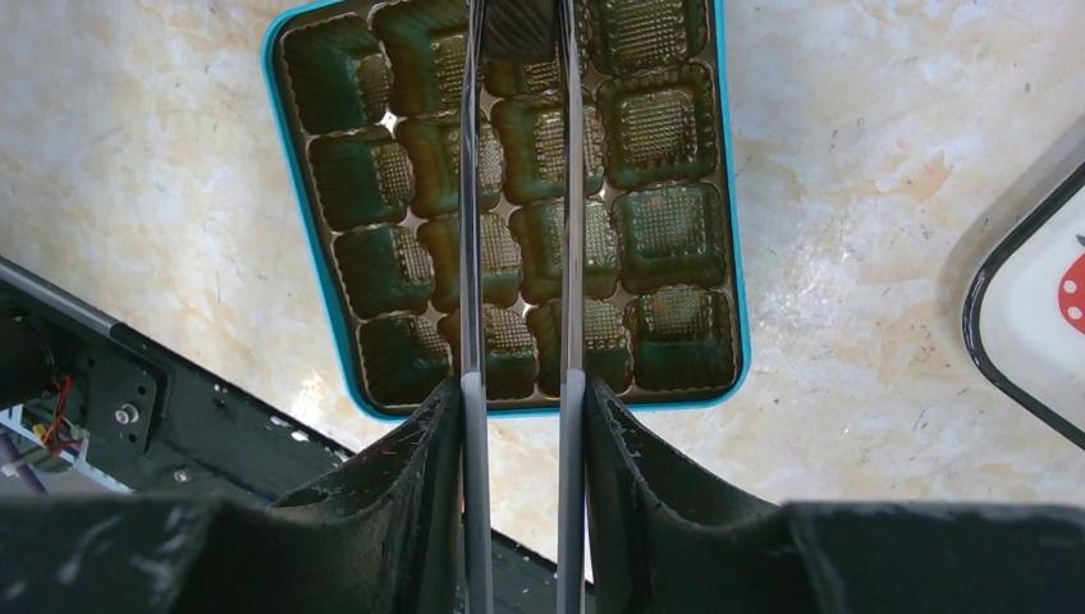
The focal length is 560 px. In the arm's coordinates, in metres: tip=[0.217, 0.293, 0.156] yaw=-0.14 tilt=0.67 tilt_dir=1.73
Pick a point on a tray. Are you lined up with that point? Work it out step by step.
Tray: at (364, 58)
Going straight down, the gripper lands at: (595, 289)
Error right in the image: about -0.093 m
Error up in the image: about 0.104 m
Image right, in the arm's axes = (cos(yaw), sin(yaw)) = (cos(-0.14), sin(-0.14)) = (0.990, -0.140)
Image up, in the arm's axes = (-sin(yaw), cos(yaw)) = (0.140, 0.990)
Move = error right * image right + error up * image up = -0.093 * (0.990, -0.140) + 0.104 * (0.140, 0.990) = (-0.078, 0.116) m
Goal = tip + move = (0.217, 0.293) + (-0.078, 0.116) = (0.139, 0.409) m
Length of the move = sqrt((-0.078)^2 + 0.116^2) = 0.140 m
Lined up (within 0.02 m)? 0.140 >= 0.02, so no
